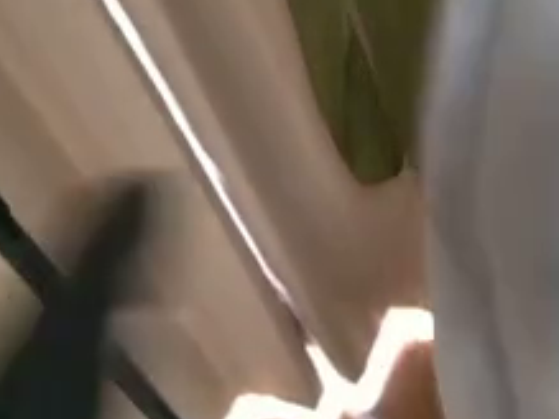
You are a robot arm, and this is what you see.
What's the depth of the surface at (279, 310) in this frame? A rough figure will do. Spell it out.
Forty-one inches.
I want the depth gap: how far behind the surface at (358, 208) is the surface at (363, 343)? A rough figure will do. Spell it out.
Seven inches.
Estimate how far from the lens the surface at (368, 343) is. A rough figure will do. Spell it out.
Forty-six inches.
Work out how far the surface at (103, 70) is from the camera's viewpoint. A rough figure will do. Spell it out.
Thirty inches.
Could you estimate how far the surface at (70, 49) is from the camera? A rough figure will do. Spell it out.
Twenty-nine inches.
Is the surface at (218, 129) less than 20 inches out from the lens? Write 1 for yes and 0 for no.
0
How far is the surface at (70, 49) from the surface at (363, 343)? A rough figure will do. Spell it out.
Twenty-four inches.
